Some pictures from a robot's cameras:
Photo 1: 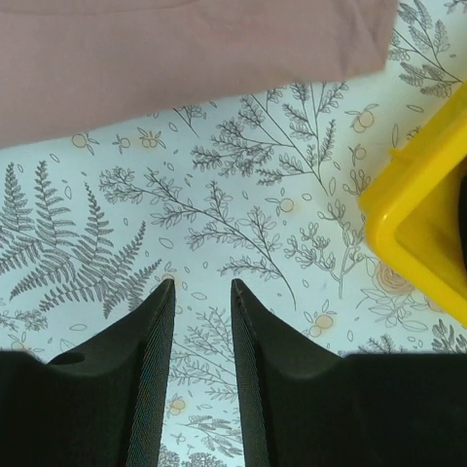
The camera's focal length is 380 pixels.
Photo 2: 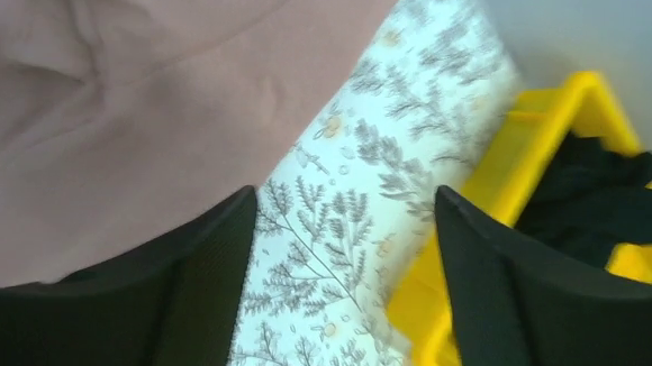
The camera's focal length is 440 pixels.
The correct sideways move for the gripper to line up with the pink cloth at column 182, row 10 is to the left.
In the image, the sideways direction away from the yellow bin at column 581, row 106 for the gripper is left.
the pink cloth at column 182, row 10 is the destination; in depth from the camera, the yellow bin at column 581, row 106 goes closer
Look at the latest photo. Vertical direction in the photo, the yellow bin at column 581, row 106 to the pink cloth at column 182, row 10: up.
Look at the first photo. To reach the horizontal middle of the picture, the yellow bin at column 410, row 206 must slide left.
